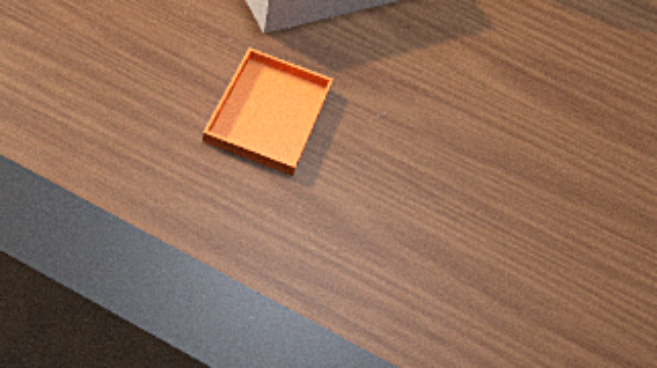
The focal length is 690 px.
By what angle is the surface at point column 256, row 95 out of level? 0 deg.
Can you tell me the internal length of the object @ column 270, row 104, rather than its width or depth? 8.4 cm.
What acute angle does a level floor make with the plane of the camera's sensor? 31 deg.
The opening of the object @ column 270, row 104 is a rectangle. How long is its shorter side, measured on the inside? 6.6 cm.
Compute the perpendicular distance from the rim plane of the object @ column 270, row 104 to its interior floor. 1.0 cm.
